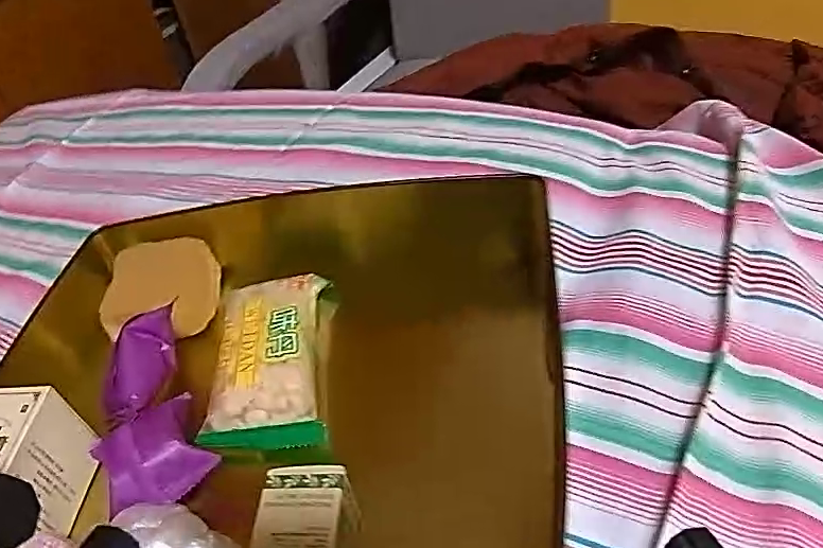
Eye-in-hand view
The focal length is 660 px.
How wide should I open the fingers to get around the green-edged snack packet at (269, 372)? 2.0 in
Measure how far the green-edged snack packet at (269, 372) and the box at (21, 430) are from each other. 4.7 in
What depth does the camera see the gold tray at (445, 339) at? 12.4 in
